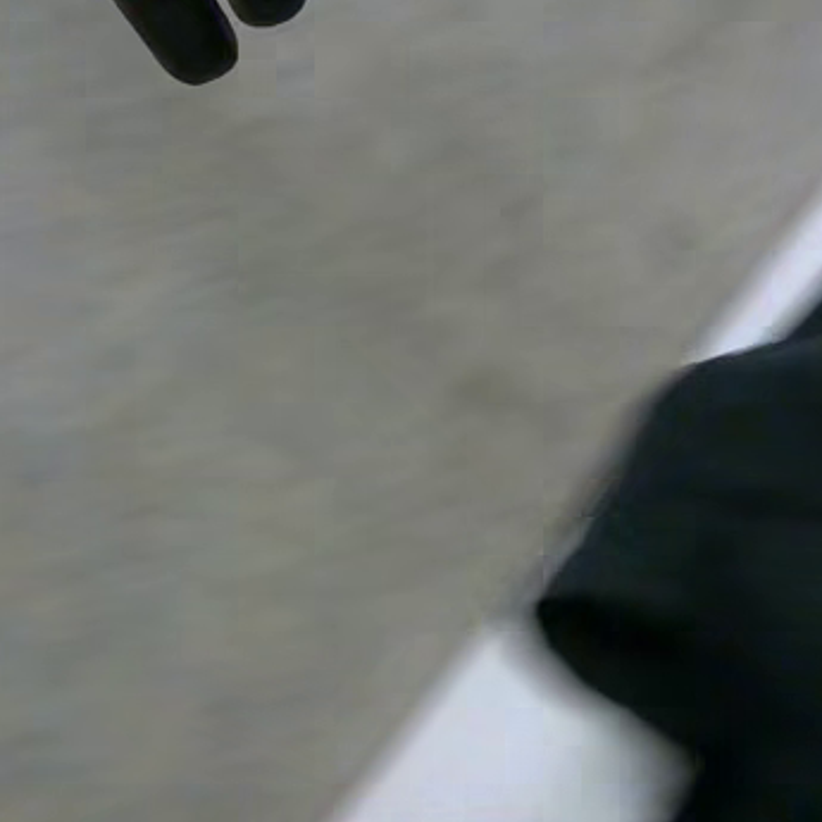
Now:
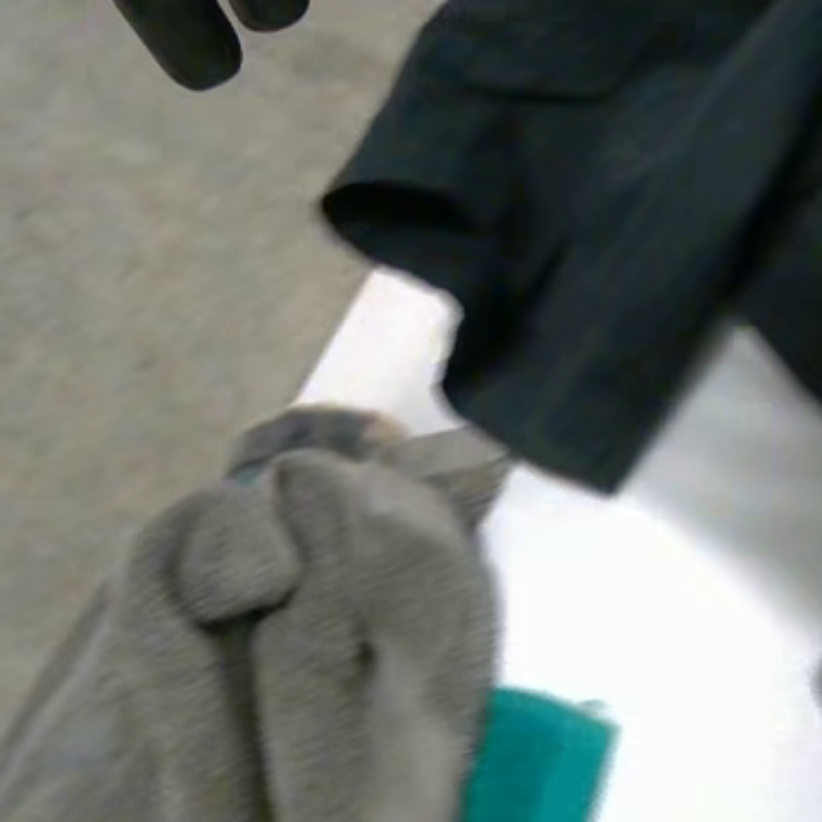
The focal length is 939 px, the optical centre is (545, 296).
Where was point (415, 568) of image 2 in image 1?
out of view
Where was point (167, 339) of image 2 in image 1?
[248, 681]
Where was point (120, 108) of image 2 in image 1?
[262, 415]
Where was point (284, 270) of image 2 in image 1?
[392, 616]
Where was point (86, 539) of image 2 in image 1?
out of view
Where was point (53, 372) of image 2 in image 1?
[113, 705]
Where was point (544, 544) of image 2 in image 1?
out of view
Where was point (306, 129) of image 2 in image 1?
[446, 462]
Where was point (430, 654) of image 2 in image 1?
out of view
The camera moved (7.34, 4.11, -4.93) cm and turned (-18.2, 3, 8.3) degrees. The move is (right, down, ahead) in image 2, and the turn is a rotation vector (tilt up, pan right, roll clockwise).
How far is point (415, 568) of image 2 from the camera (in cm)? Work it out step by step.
Match in image 1: out of view, so can't triangulate
Depth by eye ≈ 34.3 cm
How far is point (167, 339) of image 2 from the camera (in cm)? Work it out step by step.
Match in image 1: (248, 681)
Lens distortion: small
With the camera's turn undone = (248, 681) rotated by (18.2, -3, -8.3) degrees = (253, 406)
Disparity in x = 253 − 167 = 86 px
Pixels from centre = 253 − 545 = -292 px
Depth = (focal length × move right − pixels from centre × move ahead) ÷ disparity = (939 × 7.34 − (-292) × (-4.93)) ÷ 86 = (6892.26 − 1439.56) ÷ 86 = 5452.7 ÷ 86 = 63.4 cm
